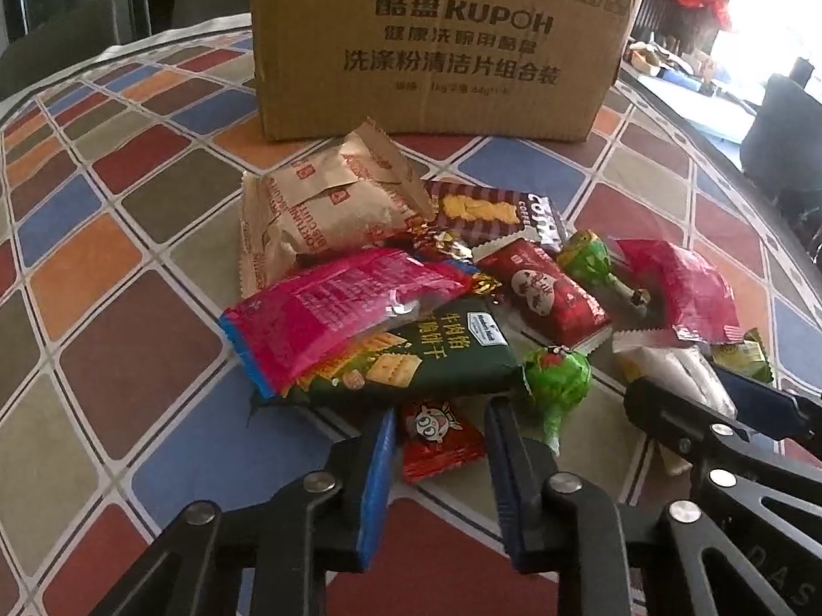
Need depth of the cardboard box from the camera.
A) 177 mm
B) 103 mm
A

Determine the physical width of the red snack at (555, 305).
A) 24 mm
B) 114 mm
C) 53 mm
A

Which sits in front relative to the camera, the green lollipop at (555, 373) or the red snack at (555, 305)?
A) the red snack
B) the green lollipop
B

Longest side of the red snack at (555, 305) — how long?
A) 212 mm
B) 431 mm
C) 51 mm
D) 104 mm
C

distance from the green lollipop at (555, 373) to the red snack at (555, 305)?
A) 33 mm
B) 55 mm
A

